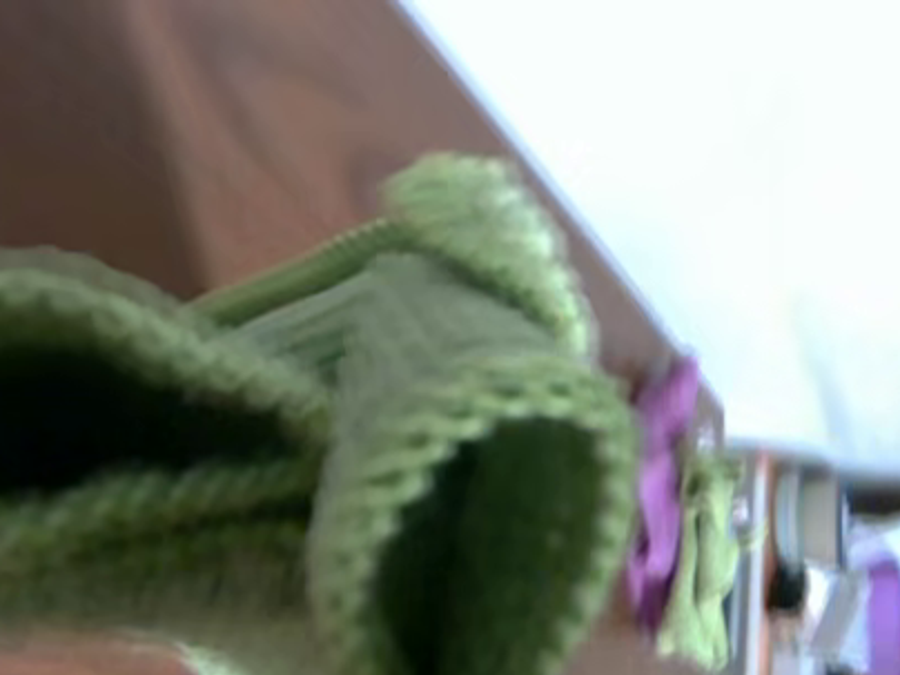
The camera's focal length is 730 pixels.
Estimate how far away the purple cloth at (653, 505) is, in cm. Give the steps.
Real size ≈ 24.5 cm
Edges: (640, 625), (670, 366)
Size in the image = √((670 − 640)² + (625 − 366)²) = 261 px
Depth = focal length × real size ÷ size in the image = 730 × 24.5 ÷ 261 = 68.5 cm
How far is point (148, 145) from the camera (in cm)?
24.6
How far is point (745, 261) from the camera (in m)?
0.64
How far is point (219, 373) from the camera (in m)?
0.07
